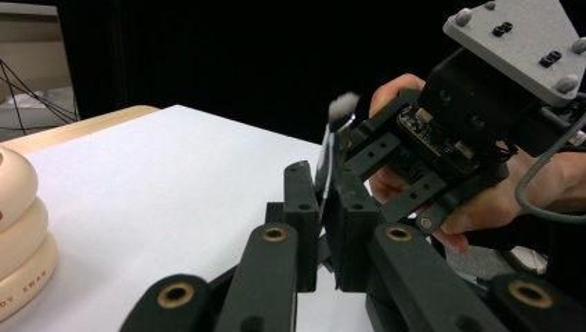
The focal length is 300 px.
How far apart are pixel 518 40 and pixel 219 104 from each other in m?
1.133

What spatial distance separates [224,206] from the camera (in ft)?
1.122

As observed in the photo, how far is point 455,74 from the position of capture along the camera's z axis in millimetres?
138

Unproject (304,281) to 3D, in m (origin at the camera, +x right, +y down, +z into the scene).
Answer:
(0.003, 0.032, 0.083)

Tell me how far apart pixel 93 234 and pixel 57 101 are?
175.3 cm

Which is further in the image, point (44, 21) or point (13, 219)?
point (44, 21)

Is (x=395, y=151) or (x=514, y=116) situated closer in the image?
(x=514, y=116)

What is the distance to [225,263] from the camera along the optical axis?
10.65 inches

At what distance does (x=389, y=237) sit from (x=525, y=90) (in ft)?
0.349

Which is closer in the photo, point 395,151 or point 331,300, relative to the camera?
point 395,151

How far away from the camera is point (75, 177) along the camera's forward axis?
347 millimetres

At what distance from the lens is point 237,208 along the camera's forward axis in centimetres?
34.4

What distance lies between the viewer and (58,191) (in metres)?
0.320

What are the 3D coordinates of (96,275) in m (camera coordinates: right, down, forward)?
(-0.157, 0.087, 0.238)

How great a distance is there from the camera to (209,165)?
0.417m

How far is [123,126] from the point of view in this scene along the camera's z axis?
486mm

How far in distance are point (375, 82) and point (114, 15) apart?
3.382 ft

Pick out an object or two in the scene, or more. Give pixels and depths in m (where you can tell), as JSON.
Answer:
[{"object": "cotton swab", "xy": [325, 162], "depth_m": 0.090}, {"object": "small fuzzy whitish bud", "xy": [342, 107]}]
